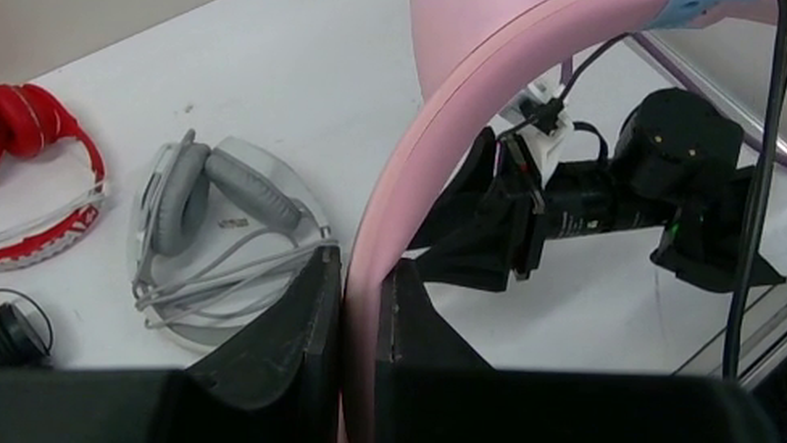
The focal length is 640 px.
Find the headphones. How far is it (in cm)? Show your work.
Position in the image: (13, 120)
Opposite edges: (9, 86), (9, 269)
Size in pixels = 269 - 86 = 183 px
Physical size ≈ 19.1 cm
Distance from the camera = focal length × physical size / size in pixels = 640 × 19.1 / 183 = 66.8 cm
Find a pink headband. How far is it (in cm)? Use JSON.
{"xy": [497, 12], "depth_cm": 13.6}
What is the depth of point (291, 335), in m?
0.093
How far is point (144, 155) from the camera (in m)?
0.711
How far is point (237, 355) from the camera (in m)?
0.086
